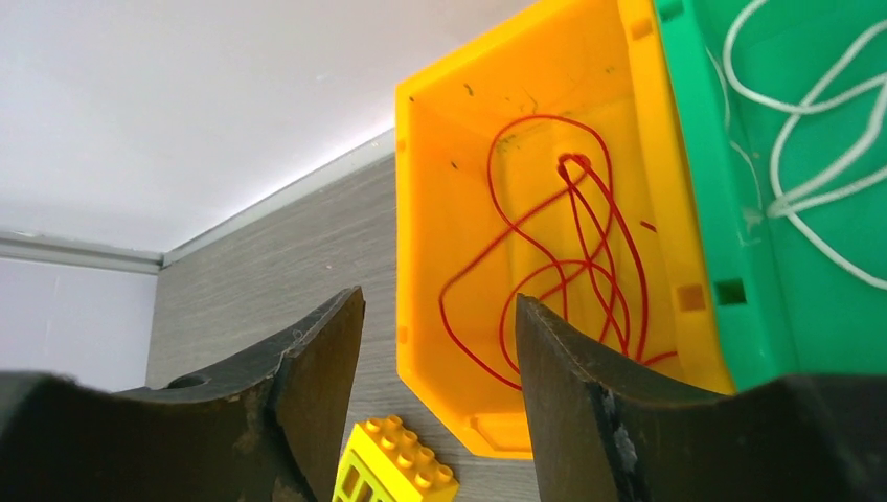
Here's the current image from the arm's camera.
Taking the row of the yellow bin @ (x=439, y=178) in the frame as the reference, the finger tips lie below it.
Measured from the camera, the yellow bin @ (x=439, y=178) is 0.222 m away.
